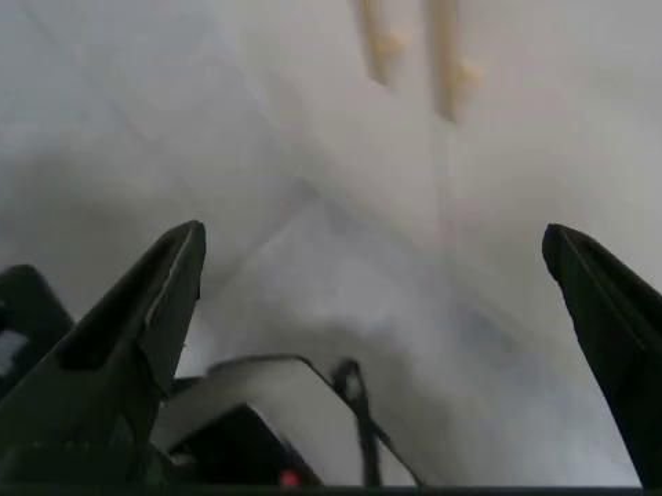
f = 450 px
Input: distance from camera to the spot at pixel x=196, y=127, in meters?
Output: 0.768 m
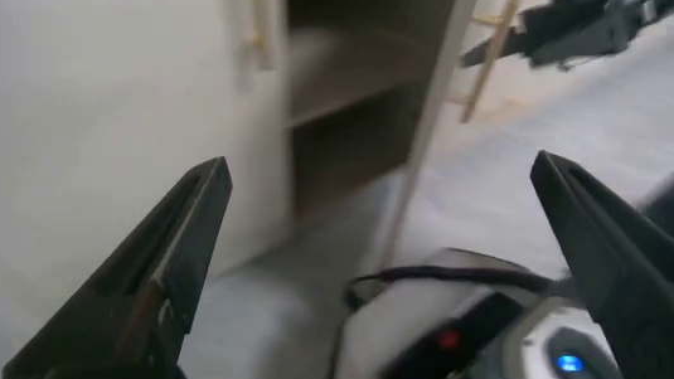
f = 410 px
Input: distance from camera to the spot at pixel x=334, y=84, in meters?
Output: 0.681 m
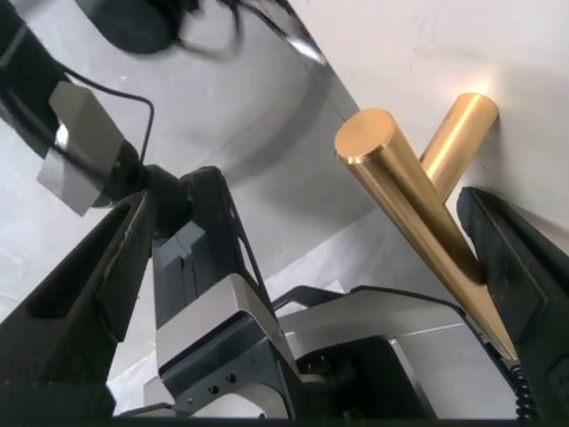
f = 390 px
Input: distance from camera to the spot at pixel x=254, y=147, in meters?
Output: 0.722 m
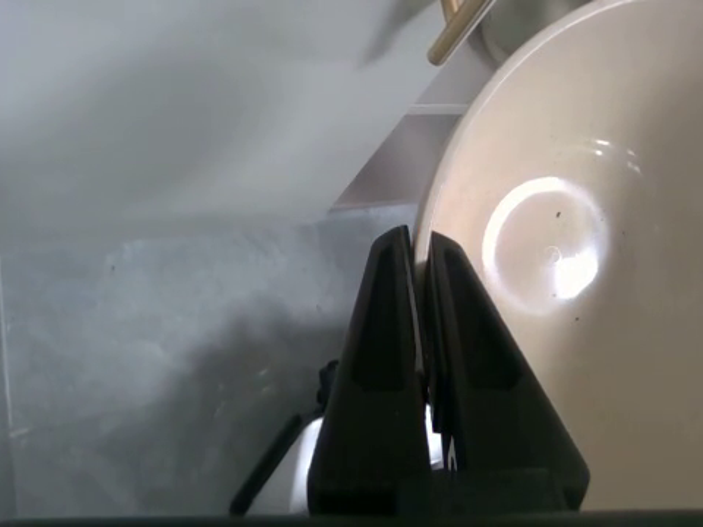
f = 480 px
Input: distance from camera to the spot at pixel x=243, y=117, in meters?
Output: 0.342 m
